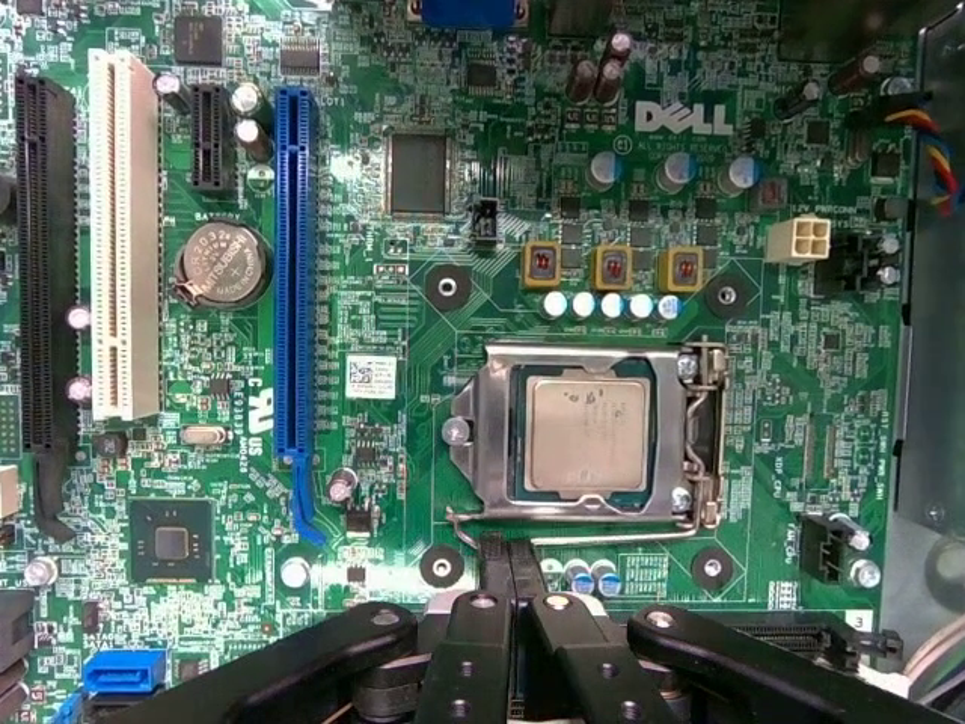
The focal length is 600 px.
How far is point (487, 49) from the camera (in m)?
0.155
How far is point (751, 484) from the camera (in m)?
0.165
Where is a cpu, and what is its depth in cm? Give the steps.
Position in the image: (585, 435)
Opposite edges: (527, 432), (647, 436)
Size in pixels = √((647 - 527)² + (436 - 432)²) = 120 px
Actual size ≈ 3.2 cm
Distance = focal length × actual size / size in pixels = 600 × 3.2 / 120 = 16.0 cm
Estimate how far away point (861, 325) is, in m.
0.164
